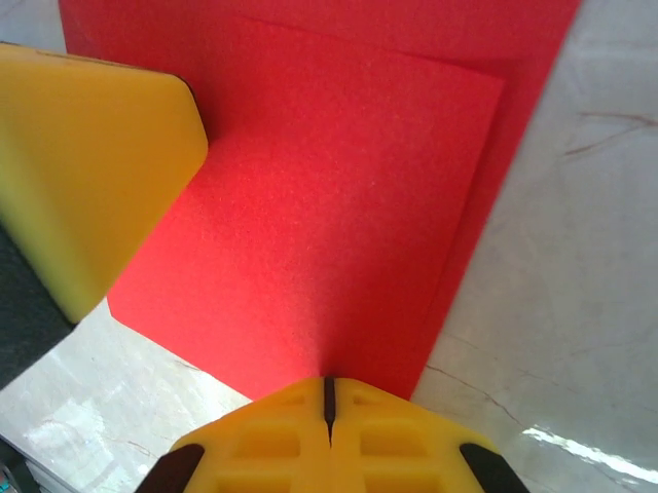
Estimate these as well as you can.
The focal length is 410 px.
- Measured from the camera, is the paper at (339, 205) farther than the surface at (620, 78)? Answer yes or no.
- Yes.
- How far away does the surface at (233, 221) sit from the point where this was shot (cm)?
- The depth is 8.5 centimetres.
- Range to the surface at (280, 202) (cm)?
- Its depth is about 7.7 centimetres.
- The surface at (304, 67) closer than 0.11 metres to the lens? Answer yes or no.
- Yes.
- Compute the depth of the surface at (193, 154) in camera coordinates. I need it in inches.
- Close to 2.9 inches.
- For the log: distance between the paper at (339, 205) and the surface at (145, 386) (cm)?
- Approximately 11.1 centimetres.
